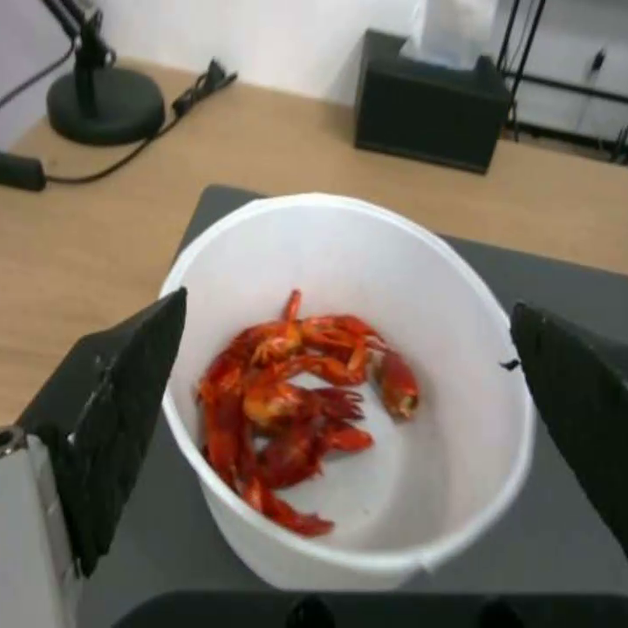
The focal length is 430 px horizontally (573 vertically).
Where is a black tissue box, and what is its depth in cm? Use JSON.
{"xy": [426, 112], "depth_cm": 59.6}
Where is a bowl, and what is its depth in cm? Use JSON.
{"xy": [412, 500], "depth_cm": 29.6}
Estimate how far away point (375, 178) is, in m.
0.589
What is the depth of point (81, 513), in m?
0.078
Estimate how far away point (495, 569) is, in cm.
29.6
